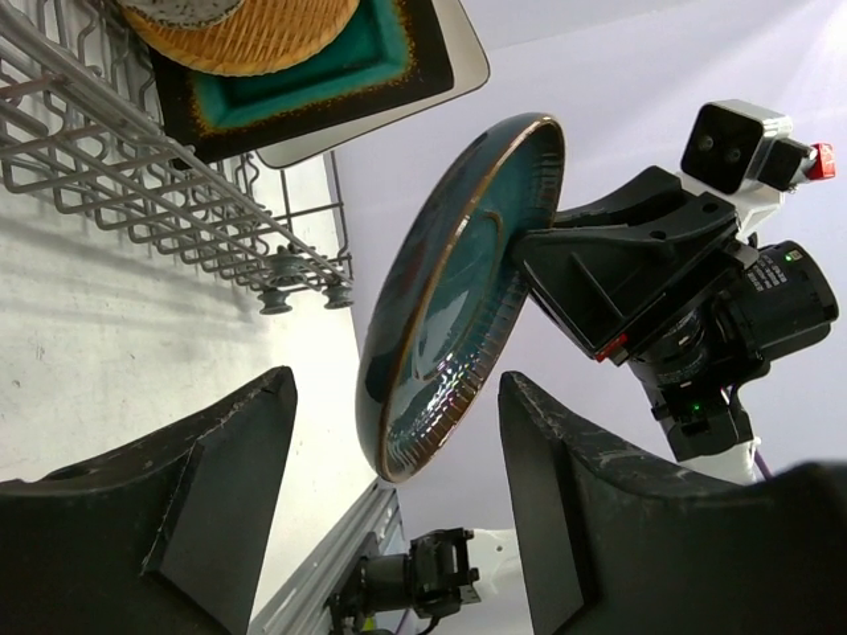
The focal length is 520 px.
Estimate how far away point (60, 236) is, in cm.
26.9
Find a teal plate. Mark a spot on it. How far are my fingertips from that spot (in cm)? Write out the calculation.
Where the fingertips would meet: at (394, 381), depth ≈ 14.9 cm
Teal plate: at (454, 294), depth ≈ 21.8 cm
Ahead = object depth − fingertip depth = 21.8 − 14.9 = 6.9 cm
Right of the fingertips ≈ 2.2 cm
Down from the fingertips ≈ -2.8 cm
Straight-line distance = √(ahead² + right² + down²) = √(6.9² + 2.2² + (-2.8)²) = 7.8 cm
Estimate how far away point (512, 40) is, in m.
0.918
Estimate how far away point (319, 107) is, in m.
0.364
